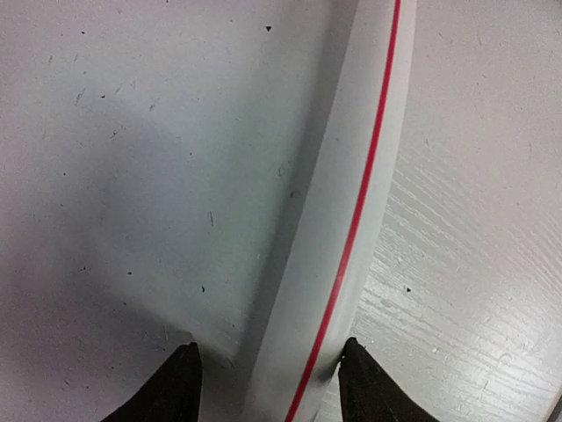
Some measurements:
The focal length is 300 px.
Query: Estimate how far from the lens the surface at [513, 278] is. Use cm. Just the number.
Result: 11.3
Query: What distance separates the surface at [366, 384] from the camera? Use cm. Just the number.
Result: 6.8
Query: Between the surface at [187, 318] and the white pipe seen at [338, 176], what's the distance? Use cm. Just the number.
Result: 7.5
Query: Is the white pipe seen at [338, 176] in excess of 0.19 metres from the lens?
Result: No
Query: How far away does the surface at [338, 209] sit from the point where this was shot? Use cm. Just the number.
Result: 10.5
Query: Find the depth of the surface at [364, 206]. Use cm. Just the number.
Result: 10.6
